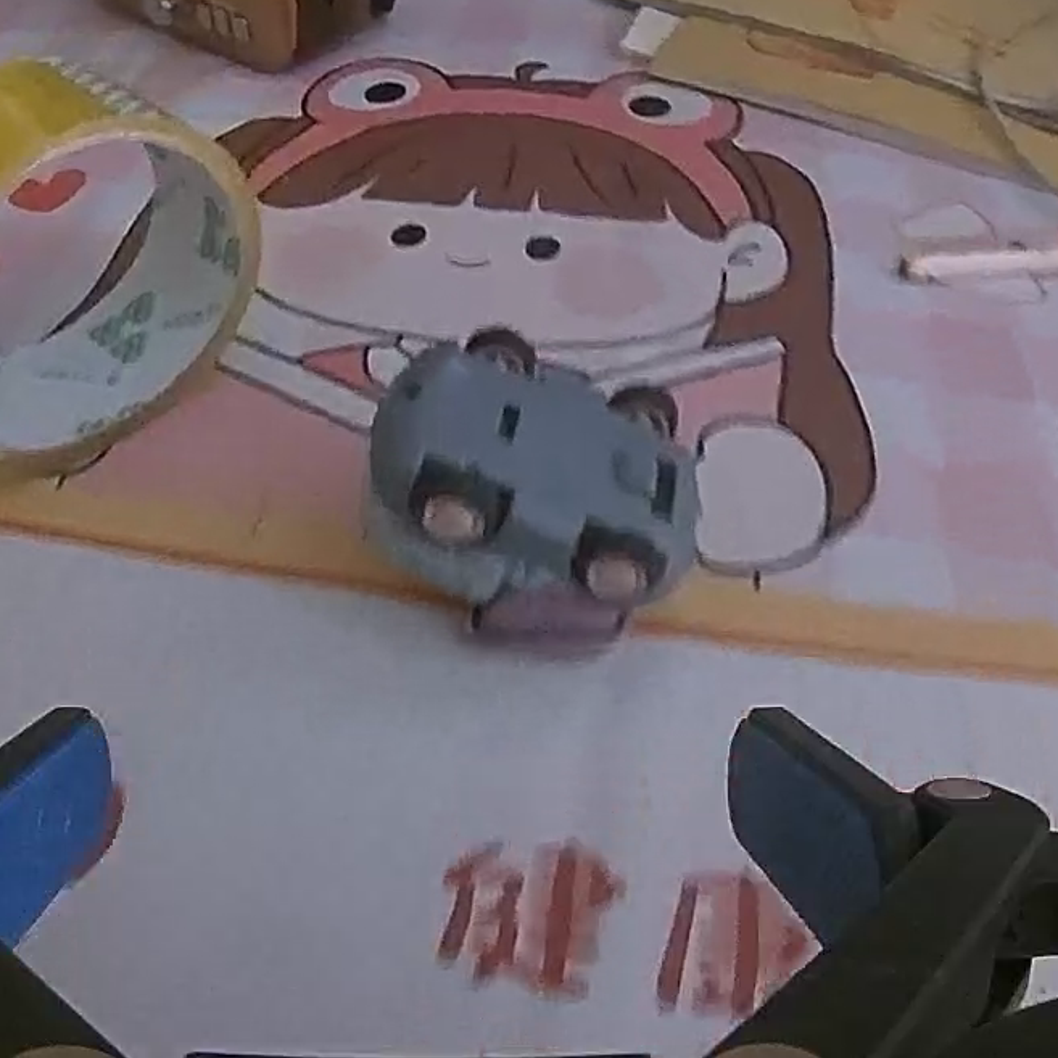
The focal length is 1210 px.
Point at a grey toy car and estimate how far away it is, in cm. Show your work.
Pixel: (533, 493)
Edge pixels: (371, 434), (694, 557)
Apparent size = sqrt((694 - 371)^2 + (557 - 434)^2) = 346 px
Actual size: about 6.0 cm
Distance = focal length * actual size / apparent size = 1210 * 6.0 / 346 = 21.0 cm
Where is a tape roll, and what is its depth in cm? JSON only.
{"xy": [41, 260], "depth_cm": 33.0}
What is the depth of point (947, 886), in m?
0.074
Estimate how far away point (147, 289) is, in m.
0.296
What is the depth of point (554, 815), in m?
0.203
